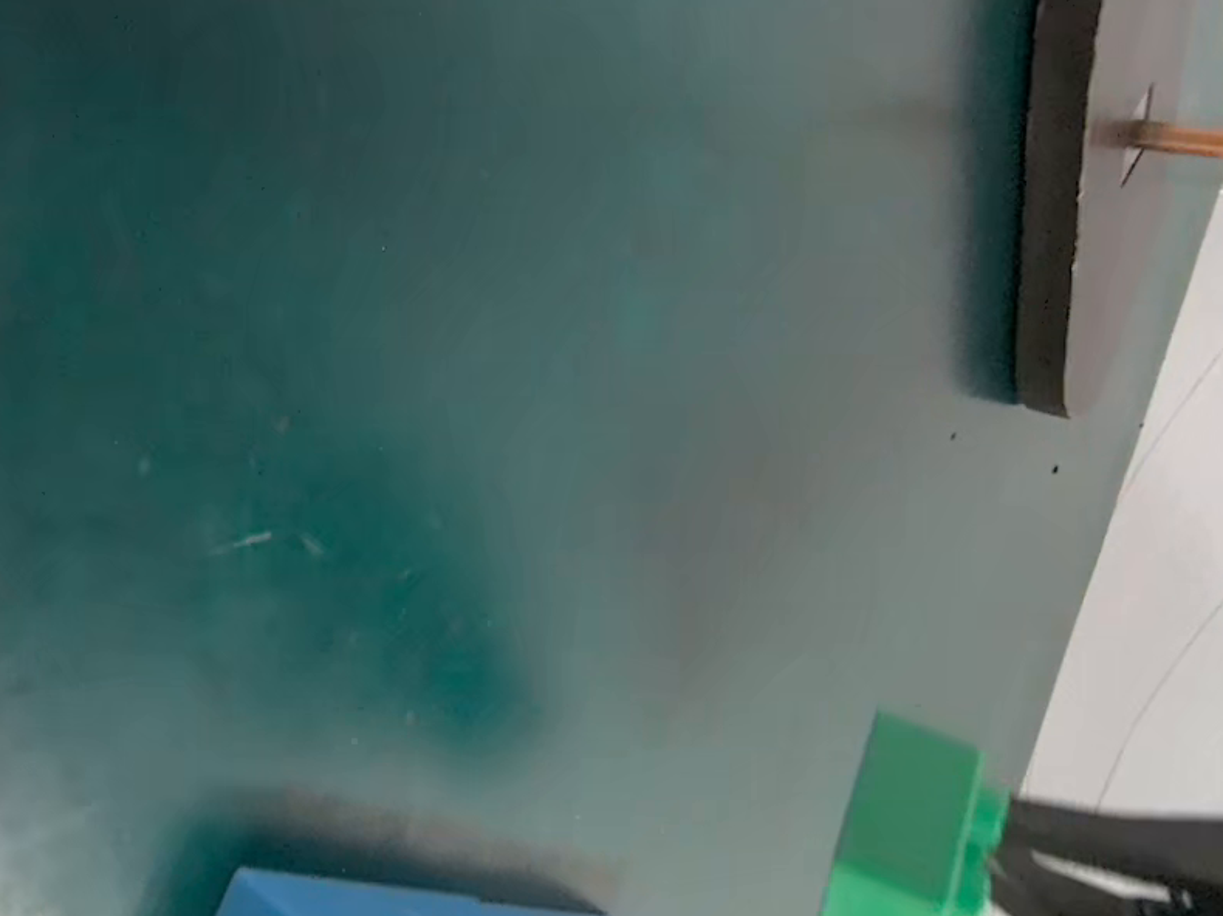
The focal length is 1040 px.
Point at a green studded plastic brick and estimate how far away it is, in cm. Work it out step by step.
Location: (918, 827)
Edges: (834, 864), (982, 907)
Apparent size = √((982 − 834)² + (907 − 864)²) = 154 px
Real size ≈ 2.7 cm
Depth = focal length × real size / apparent size = 1040 × 2.7 / 154 = 18.2 cm
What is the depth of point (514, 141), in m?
0.148
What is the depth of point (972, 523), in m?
0.403
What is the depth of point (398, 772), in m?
0.165
